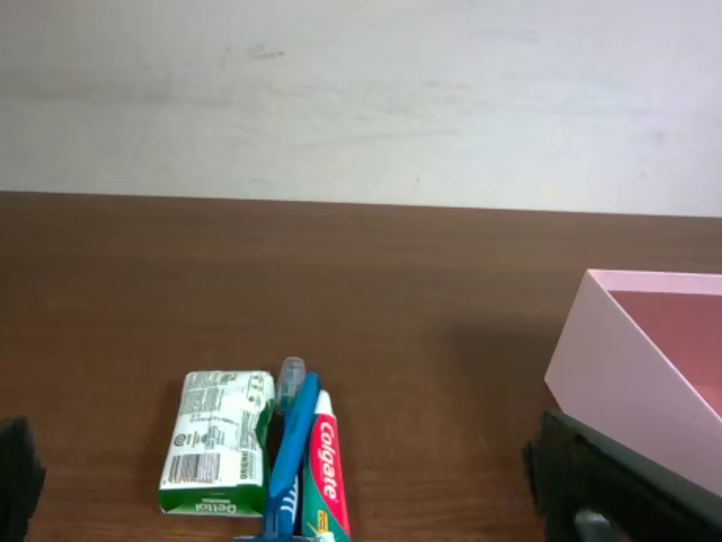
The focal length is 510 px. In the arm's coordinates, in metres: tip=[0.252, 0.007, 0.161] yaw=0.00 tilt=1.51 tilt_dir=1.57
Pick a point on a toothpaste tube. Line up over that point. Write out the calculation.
Toothpaste tube: pixel (324, 495)
Where the gripper would land: below the picture
Gap right in the picture ≈ 0.023 m
Gap up in the picture ≈ 0.099 m
Picture right, in the arm's axes = (cos(yaw), sin(yaw)) = (cos(0.00), sin(0.00)) = (1.000, 0.000)
Picture up, in the arm's axes = (-sin(yaw), cos(yaw)) = (0.000, 1.000)
Move = gap right × picture right + gap up × picture up = 0.023 × (1.000, 0.000) + 0.099 × (0.000, 1.000) = (0.023, 0.099) m
New position = tip + move = (0.252, 0.007) + (0.023, 0.099) = (0.275, 0.106) m
Length of the move = √(0.023² + 0.099²) = 0.102 m
Lined up already (within 0.02 m)? 0.102 ≥ 0.02, so no
